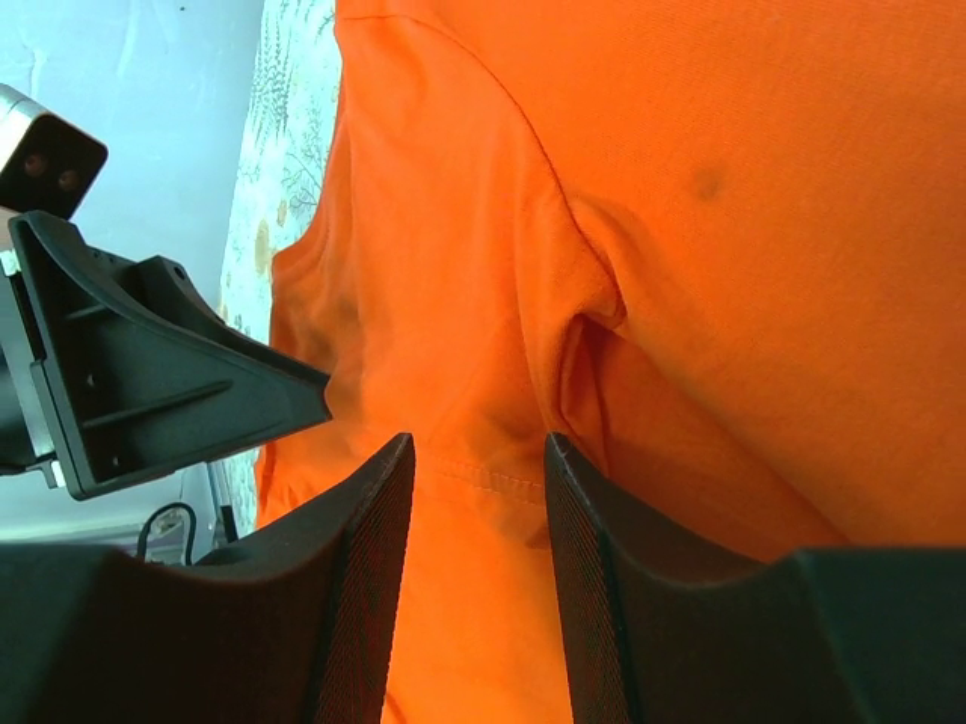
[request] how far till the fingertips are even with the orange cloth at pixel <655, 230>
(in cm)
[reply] 2.4 cm.
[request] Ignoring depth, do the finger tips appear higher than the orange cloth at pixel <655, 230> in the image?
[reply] No.
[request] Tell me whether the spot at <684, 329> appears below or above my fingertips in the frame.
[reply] Above.
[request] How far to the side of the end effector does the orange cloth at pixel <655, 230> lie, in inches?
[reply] Right 1.5 in.
